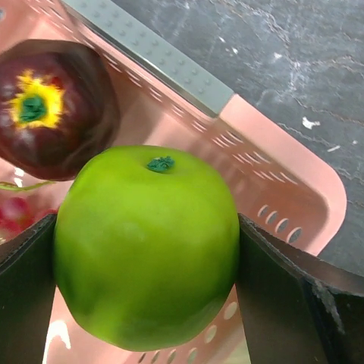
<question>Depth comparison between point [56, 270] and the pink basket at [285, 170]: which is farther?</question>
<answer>The pink basket at [285, 170]</answer>
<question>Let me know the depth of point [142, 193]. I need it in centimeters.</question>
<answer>~11 centimeters</answer>
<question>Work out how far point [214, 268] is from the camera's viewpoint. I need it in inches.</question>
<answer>~4 inches</answer>
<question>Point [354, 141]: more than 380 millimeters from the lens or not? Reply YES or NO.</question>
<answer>NO</answer>
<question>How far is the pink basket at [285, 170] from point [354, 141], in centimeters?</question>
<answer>~10 centimeters</answer>
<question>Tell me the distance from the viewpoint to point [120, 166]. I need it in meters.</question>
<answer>~0.12 meters</answer>
